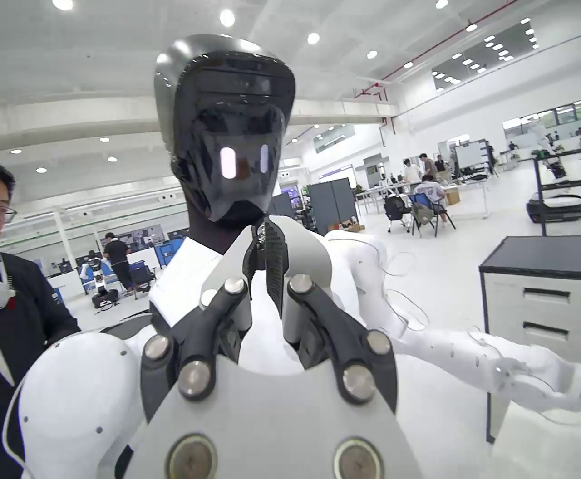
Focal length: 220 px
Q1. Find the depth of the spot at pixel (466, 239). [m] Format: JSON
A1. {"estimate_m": 3.03}

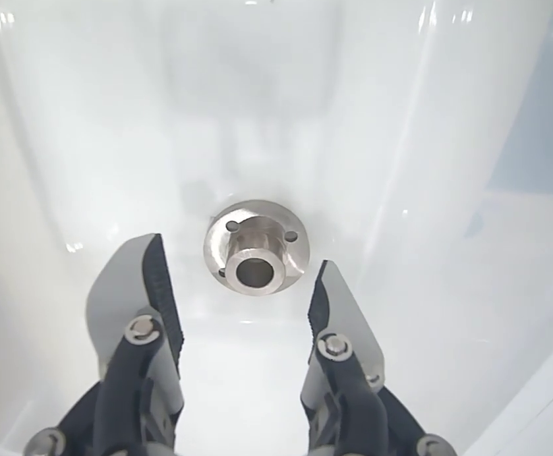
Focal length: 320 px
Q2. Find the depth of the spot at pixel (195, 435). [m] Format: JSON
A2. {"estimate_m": 0.28}

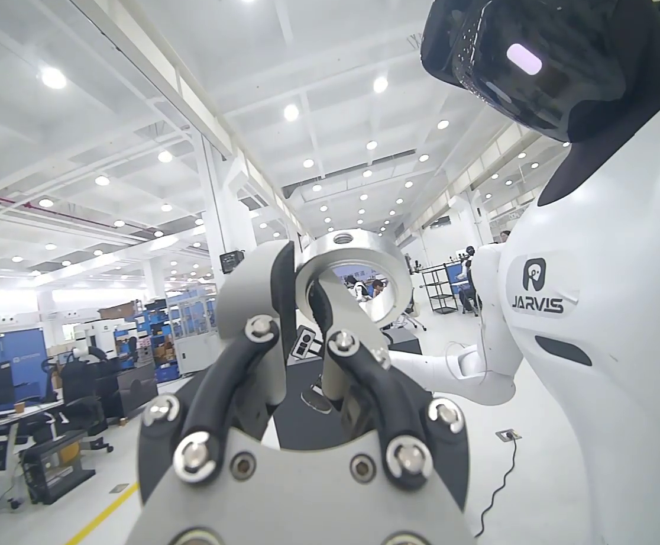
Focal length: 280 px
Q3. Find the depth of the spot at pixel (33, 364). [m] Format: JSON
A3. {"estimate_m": 3.48}

